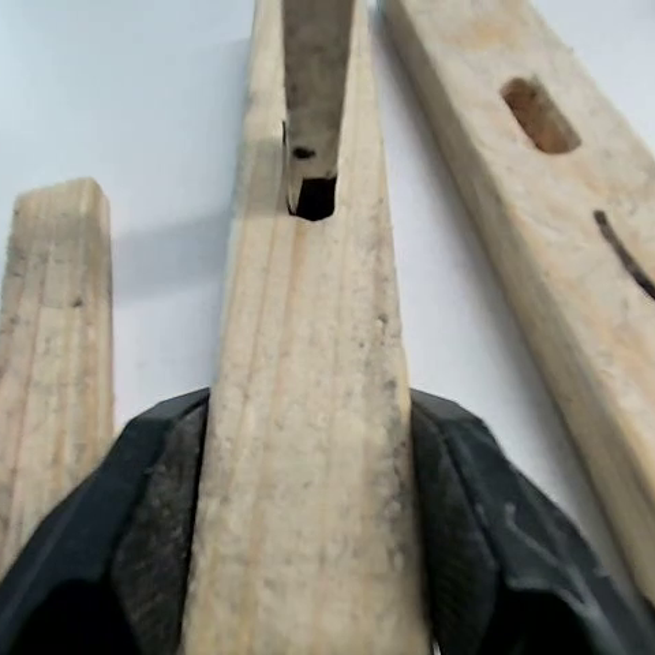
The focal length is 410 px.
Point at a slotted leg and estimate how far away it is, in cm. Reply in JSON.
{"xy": [557, 220], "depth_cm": 9.8}
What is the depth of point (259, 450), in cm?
7.8
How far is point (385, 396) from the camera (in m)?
0.082
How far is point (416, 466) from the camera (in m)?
0.078
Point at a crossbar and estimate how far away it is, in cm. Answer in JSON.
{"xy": [318, 53], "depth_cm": 6.4}
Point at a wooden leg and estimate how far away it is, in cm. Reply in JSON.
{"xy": [306, 341], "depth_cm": 8.7}
